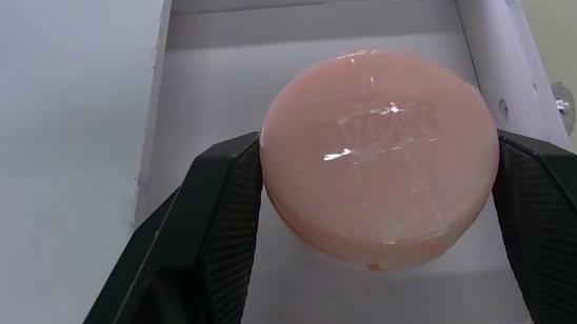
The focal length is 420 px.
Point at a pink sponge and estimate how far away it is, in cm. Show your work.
Location: (379, 155)
Opposite edges: (264, 120), (488, 194)
Size in pixels = sqrt((488 - 264)^2 + (194 - 120)^2) = 236 px
Real size: about 5.2 cm
Depth = focal length * real size / size in pixels = 420 * 5.2 / 236 = 9.3 cm
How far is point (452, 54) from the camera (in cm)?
16.5
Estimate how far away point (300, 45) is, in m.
0.163
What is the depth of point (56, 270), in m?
0.088
